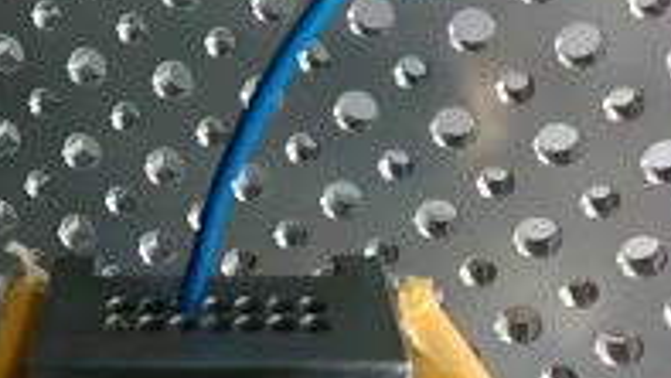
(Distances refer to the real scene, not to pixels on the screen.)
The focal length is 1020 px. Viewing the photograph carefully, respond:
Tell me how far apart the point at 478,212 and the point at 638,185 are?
1.21 inches

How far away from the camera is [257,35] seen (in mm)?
212

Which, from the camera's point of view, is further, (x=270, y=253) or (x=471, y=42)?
(x=270, y=253)

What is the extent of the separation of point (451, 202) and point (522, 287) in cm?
2.3

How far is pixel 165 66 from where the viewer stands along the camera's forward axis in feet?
0.714

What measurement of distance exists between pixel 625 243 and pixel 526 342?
2.9 centimetres

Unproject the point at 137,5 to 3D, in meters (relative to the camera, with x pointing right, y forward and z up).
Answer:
(-0.042, 0.214, 0.039)

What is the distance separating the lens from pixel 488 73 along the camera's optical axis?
8.18 inches

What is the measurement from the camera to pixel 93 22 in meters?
0.217

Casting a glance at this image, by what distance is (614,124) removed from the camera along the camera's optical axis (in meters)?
0.208

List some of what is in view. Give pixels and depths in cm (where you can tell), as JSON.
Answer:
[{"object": "perforated metal table", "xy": [669, 154], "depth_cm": 20.8}, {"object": "thin blue cable", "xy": [325, 18]}]

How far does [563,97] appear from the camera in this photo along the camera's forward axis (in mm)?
208

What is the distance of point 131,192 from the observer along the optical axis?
22.9 cm

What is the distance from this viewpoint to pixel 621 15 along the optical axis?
0.659 ft

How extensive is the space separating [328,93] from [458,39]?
0.092 ft

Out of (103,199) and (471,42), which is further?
(103,199)

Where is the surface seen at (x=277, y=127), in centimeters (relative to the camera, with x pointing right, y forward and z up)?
(-1.2, 21.9, 1.3)
